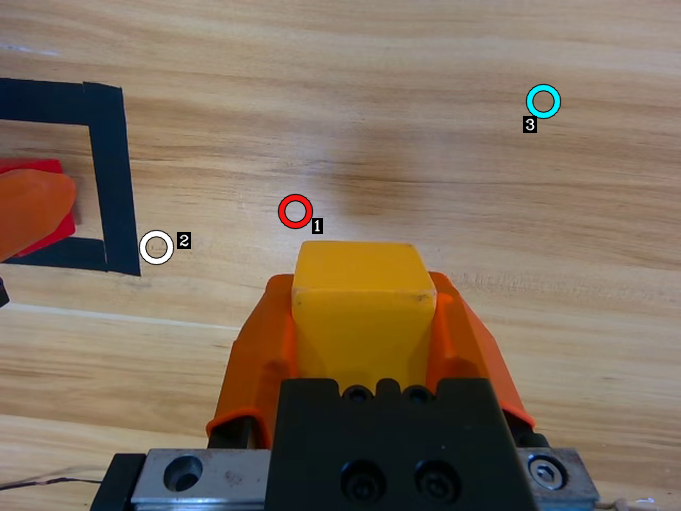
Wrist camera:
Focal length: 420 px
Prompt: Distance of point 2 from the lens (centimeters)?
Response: 23.6 cm

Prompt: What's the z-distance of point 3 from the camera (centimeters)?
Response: 19.4 cm

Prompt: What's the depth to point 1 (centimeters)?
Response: 22.3 cm

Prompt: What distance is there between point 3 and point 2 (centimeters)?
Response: 21.5 cm

